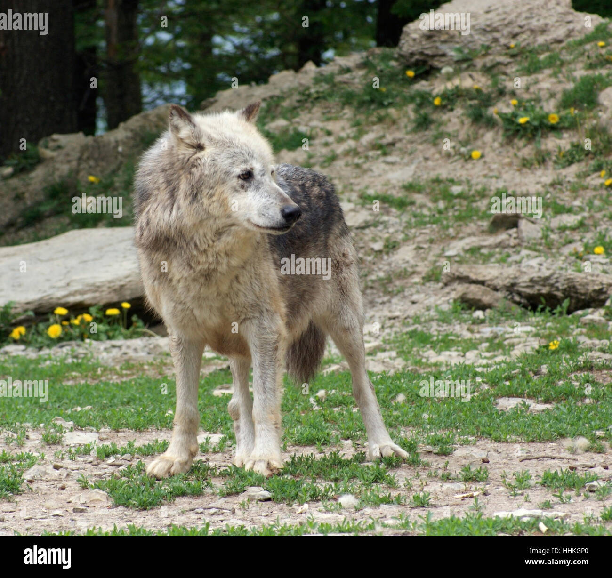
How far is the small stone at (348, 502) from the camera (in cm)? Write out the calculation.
Endpoints: (337, 501), (358, 501)
Real size ~ 11.6 cm
Apparent size = 358 - 337 = 21 px
Focal length ~ 740 px
Distance from the camera = focal length * real size / apparent size = 740 * 11.6 / 21 = 408.8 cm
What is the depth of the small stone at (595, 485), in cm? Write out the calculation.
Endpoints: (585, 488), (606, 482)
Real size ~ 13.0 cm
Apparent size = sqrt((606 - 585)**2 + (488 - 482)**2) = 22 px
Distance from the camera = focal length * real size / apparent size = 740 * 13.0 / 22 = 437.3 cm
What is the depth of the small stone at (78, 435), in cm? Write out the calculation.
Endpoints: (62, 439), (98, 434)
Real size ~ 29.3 cm
Apparent size = sqrt((98 - 62)**2 + (439 - 434)**2) = 36 px
Distance from the camera = focal length * real size / apparent size = 740 * 29.3 / 36 = 602.3 cm
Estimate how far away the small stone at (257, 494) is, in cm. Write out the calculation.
Endpoints: (239, 495), (271, 497)
Real size ~ 18.9 cm
Apparent size = sqrt((271 - 239)**2 + (497 - 495)**2) = 32 px
Distance from the camera = focal length * real size / apparent size = 740 * 18.9 / 32 = 437.1 cm
